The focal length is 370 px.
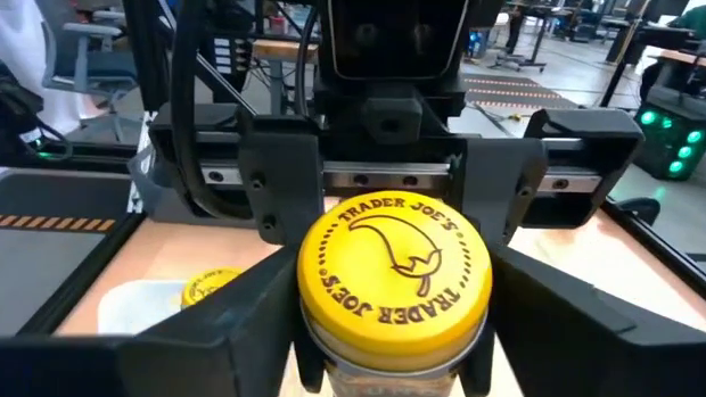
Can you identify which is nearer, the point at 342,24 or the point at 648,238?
the point at 342,24

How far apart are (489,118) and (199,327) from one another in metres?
3.61

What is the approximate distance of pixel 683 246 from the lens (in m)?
1.98

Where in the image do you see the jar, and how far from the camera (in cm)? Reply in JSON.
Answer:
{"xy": [393, 274], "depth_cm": 8.5}

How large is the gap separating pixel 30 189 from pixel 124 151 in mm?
2066

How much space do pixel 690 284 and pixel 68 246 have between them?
2.14 m

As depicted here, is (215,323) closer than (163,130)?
Yes

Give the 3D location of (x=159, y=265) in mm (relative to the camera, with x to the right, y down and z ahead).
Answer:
(-225, 78, 426)

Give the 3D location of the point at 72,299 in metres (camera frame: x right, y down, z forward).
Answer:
(-0.287, 0.104, 0.372)

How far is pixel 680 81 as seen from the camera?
9.135 feet

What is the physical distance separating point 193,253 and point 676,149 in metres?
3.27

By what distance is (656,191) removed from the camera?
99.08 inches

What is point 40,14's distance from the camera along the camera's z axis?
7.482 feet

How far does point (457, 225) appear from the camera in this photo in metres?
0.09

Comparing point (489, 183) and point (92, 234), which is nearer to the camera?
point (489, 183)

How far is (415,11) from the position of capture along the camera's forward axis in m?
0.12

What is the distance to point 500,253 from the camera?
0.10 m

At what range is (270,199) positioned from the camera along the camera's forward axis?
133mm
